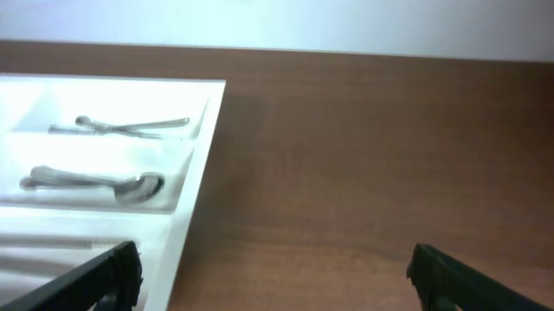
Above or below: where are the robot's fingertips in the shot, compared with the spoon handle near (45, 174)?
Below.
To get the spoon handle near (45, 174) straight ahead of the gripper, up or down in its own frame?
Down.
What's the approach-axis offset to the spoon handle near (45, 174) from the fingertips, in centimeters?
24.5 cm.
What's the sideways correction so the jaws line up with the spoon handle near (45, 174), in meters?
Left by 0.301 m.
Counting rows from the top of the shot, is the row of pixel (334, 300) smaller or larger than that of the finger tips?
Larger.
